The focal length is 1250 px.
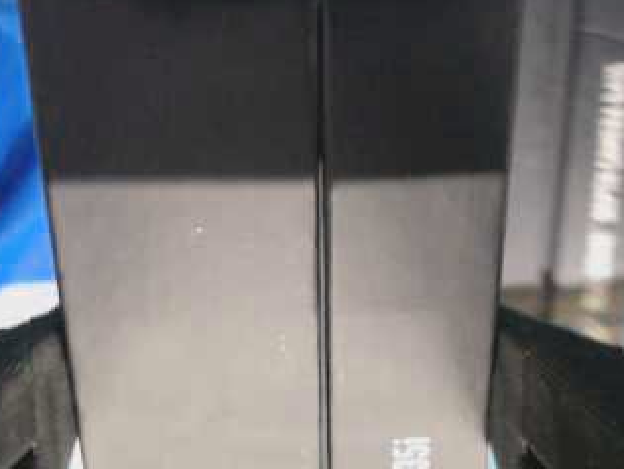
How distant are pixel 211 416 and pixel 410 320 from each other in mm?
27

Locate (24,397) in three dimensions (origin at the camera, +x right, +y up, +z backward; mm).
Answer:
(-31, -18, -135)

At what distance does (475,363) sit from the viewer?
0.15 meters

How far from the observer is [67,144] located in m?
0.13

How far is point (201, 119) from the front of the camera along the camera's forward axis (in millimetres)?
132

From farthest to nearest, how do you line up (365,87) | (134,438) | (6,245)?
(6,245)
(134,438)
(365,87)

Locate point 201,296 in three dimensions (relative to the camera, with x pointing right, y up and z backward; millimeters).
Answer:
(-13, -7, -143)

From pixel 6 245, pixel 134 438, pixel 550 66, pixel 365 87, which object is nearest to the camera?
pixel 365 87

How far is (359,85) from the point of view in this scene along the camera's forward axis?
5.19 inches

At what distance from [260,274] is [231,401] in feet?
0.06

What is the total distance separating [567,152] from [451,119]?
0.14m

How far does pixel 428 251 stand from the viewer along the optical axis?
143 millimetres

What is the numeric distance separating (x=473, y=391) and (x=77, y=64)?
0.06 metres

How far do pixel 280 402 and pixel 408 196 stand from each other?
0.03m

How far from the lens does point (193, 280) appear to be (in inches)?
5.60

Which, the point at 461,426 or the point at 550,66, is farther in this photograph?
the point at 550,66

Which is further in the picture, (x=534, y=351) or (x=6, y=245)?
(x=6, y=245)

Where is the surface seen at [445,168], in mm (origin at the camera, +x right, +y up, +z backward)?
(15, 7, -137)

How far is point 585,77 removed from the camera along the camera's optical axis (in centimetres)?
26.6

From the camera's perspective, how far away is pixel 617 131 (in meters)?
0.27

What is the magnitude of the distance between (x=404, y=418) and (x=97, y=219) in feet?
0.15

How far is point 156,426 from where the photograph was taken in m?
0.15

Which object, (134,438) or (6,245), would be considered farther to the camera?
(6,245)
